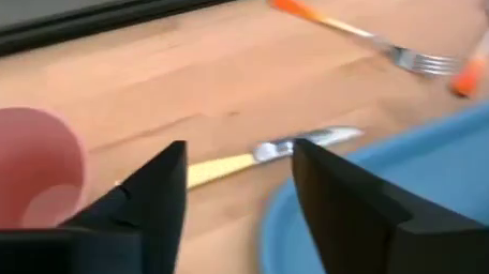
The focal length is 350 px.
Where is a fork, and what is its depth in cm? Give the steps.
Position in the image: (424, 64)
Edge pixels: (269, 1), (453, 73)
Size in the image = sqrt((453 - 269)**2 + (73 - 1)**2) = 198 px
True size ~ 20.1 cm
Depth = focal length * true size / size in the image = 350 * 20.1 / 198 = 35.5 cm
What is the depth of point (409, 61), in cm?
35.2
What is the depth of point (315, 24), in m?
0.368
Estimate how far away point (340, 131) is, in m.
0.304
